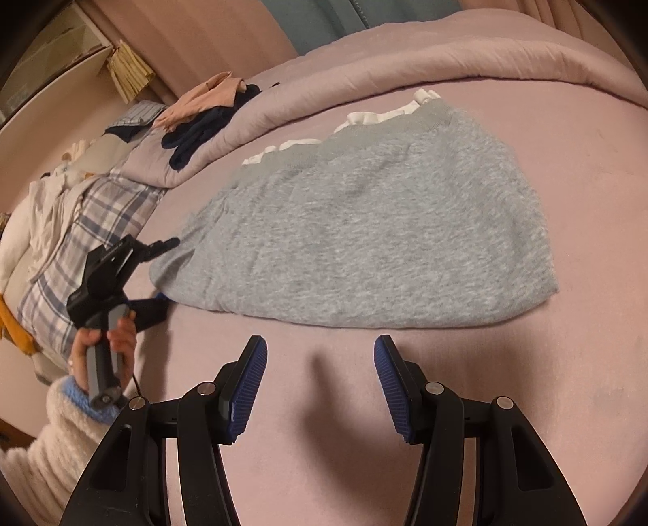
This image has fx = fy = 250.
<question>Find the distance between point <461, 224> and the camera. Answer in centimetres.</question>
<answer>Approximately 14 cm.</answer>
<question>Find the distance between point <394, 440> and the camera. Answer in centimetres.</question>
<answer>Approximately 11 cm.</answer>
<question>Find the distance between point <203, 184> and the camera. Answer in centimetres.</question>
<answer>Approximately 51 cm.</answer>
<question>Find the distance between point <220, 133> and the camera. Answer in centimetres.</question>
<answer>Approximately 51 cm.</answer>
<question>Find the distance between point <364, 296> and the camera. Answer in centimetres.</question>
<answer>Approximately 15 cm.</answer>
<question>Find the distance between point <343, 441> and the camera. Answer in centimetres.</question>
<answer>Approximately 12 cm.</answer>
